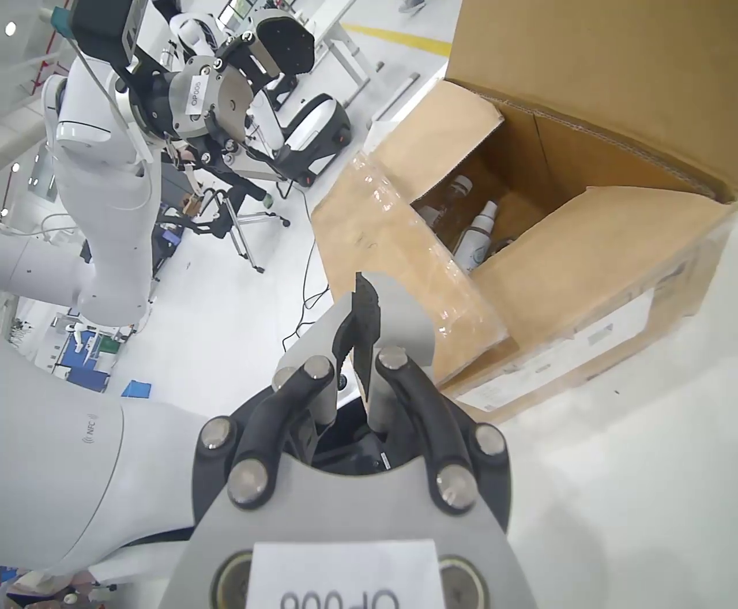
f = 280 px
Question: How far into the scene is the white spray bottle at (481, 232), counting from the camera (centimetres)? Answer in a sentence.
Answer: Its depth is about 34.3 cm.

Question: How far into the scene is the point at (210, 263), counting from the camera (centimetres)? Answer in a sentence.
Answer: Its depth is about 324.4 cm.

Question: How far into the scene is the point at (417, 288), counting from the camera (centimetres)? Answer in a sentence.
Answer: Its depth is about 20.2 cm.

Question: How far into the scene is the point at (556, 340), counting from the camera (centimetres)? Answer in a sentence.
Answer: Its depth is about 14.8 cm.

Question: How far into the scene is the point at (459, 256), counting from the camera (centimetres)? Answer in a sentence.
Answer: Its depth is about 34.5 cm.

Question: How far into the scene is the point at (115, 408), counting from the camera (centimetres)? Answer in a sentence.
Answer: Its depth is about 35.6 cm.

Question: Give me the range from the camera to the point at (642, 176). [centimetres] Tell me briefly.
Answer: Looks like 15.1 cm.

